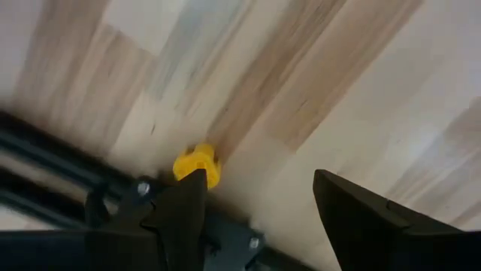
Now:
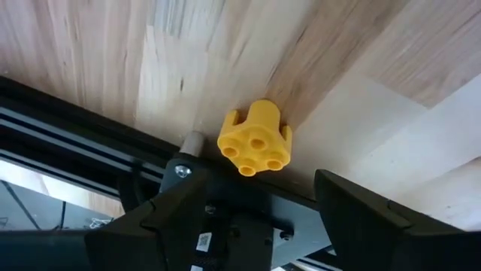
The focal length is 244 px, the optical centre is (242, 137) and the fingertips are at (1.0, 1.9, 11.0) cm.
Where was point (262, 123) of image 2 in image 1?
[204, 152]
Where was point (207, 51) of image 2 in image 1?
[175, 109]
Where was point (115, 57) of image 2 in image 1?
[108, 111]
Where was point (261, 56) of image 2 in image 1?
[205, 116]
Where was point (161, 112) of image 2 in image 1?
[131, 149]
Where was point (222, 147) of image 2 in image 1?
[176, 169]
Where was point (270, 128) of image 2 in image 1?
[208, 156]
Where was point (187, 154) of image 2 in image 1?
[149, 177]
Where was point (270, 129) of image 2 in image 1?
[209, 156]
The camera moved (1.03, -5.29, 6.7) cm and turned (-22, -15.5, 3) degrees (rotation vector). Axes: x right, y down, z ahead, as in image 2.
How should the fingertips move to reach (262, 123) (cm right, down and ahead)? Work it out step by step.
Same point in image 1: (204, 152)
Lens distortion: small
Corrected for the turn = (204, 152) rotated by (22, 15.5, -3) degrees = (269, 55)
Parallax in y = 55 − 123 = -68 px
Pixels from centre = 55 − 137 = -82 px
Depth = (focal length × move down − pixels from centre × move ahead) ÷ parallax = (244 × (-5.29) − (-82) × 6.7) ÷ (-68) = (-1290.76 − (-549.4)) ÷ (-68) = -741.36 ÷ (-68) = 10.9 cm
Right of the camera = (x − centre x) × depth ÷ focal length = (262 − 242) × 10.9 ÷ 244 = 0.9 cm
Down from the camera = (y − centre y) × depth ÷ focal length = (123 − 137) × 10.9 ÷ 244 = -0.6 cm
From the fingertips = (right, down, depth) − fingertips = (0.9, -0.6, 10.9) − (1.0, 1.9, 11.0) = (-0.1, -2.5, -0.1) cm
Between the fingers? no
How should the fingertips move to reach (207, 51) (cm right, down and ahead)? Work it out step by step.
Same point in image 1: (175, 109)
Lens distortion: small
Corrected for the turn = (175, 109) rotated by (22, 15.5, -3) degrees = (235, 9)
Parallax in y = 9 − 51 = -42 px
Pixels from centre = 9 − 137 = -128 px
Depth = (focal length × move down − pixels from centre × move ahead) ÷ parallax = (244 × (-5.29) − (-128) × 6.7) ÷ (-42) = (-1290.76 − (-857.6)) ÷ (-42) = -433.16 ÷ (-42) = 10.3 cm
Right of the camera = (x − centre x) × depth ÷ focal length = (207 − 242) × 10.3 ÷ 244 = -1.5 cm
Down from the camera = (y − centre y) × depth ÷ focal length = (51 − 137) × 10.3 ÷ 244 = -3.6 cm
From the fingertips = (right, down, depth) − fingertips = (-1.5, -3.6, 10.3) − (1.0, 1.9, 11.0) = (-2.5, -5.5, -0.7) cm
Between the fingers? no
